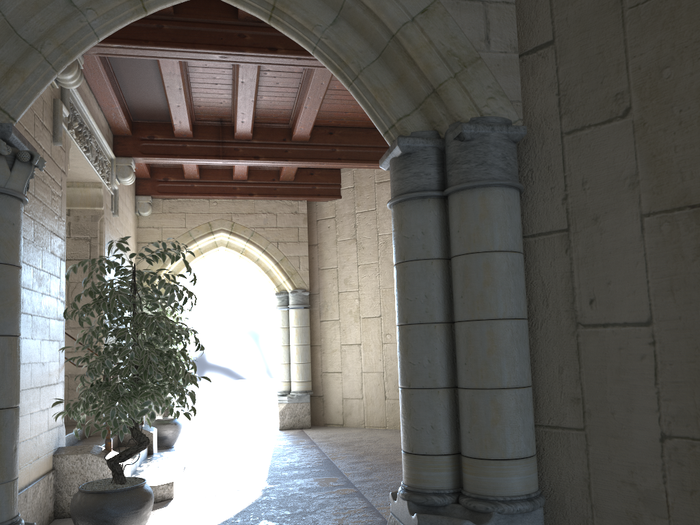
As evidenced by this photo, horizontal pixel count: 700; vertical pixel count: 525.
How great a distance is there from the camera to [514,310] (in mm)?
2061

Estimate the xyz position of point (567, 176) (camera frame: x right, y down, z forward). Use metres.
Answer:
(0.75, -0.40, 2.10)

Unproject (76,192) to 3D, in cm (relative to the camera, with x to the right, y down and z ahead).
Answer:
(-244, -87, 539)

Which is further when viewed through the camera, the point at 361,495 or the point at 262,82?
the point at 262,82

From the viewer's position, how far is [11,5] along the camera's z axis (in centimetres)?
193

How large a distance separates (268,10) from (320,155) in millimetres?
4147

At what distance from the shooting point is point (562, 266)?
2.10 m

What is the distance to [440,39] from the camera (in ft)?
7.03

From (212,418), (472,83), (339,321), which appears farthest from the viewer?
(212,418)

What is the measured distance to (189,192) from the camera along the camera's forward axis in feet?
24.7

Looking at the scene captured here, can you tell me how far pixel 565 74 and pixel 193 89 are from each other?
4072 mm

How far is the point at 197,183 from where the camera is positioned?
755cm

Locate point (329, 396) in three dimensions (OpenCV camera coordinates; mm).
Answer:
(-269, 1361, 7819)

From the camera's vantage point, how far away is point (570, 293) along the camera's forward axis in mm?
2079

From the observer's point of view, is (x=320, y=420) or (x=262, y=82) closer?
(x=262, y=82)

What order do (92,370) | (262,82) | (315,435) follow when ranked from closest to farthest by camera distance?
(92,370), (262,82), (315,435)

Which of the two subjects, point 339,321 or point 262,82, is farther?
point 339,321

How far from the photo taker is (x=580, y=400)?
2.04 m

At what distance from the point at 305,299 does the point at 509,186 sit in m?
5.82

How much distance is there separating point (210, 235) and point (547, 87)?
6.01 metres

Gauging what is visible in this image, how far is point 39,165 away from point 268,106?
3.99 m

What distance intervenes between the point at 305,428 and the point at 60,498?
4.09 meters

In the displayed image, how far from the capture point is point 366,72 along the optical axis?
7.34 feet
